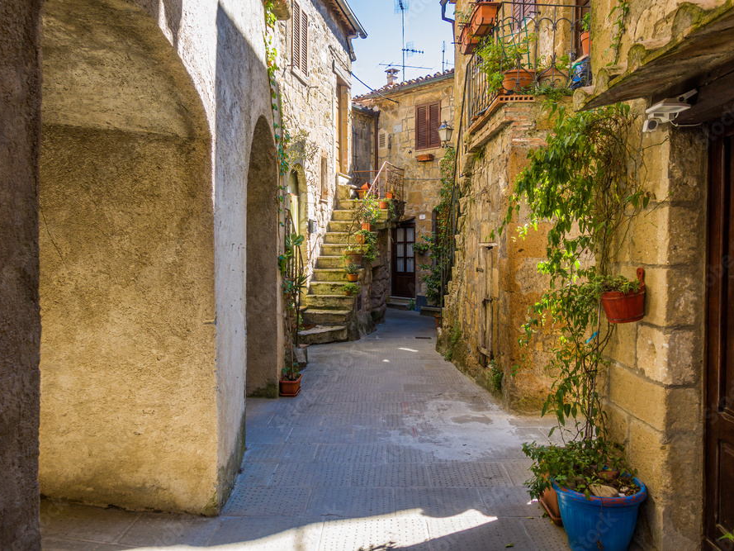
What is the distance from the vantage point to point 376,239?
1221 cm

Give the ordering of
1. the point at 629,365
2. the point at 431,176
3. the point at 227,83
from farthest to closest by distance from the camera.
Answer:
the point at 431,176
the point at 227,83
the point at 629,365

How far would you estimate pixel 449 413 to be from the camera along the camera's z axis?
5187 mm

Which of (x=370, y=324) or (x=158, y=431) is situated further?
(x=370, y=324)

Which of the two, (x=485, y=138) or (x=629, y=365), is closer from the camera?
(x=629, y=365)

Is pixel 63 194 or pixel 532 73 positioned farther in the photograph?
pixel 532 73

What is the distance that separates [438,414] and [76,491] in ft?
10.6

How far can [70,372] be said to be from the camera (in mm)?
3200

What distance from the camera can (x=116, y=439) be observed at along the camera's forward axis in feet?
10.5

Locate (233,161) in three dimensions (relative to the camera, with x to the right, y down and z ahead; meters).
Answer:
(-0.94, -0.80, 3.52)

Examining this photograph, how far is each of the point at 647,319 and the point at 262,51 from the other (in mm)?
3911

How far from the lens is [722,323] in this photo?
239cm

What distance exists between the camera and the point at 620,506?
2.55m

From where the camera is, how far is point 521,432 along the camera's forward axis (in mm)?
4607

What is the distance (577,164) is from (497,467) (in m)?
2.32

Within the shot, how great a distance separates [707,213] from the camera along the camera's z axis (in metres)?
2.47

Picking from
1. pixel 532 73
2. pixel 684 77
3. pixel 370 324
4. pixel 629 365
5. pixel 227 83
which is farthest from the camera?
pixel 370 324

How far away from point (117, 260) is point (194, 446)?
1253 millimetres

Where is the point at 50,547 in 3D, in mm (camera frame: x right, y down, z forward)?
(-1745, 1499, 2770)

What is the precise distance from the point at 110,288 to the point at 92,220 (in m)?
0.44

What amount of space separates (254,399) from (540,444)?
3.09 metres

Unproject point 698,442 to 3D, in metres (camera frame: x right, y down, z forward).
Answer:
(1.65, 0.83, 2.52)

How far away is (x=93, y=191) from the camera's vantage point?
3129 millimetres
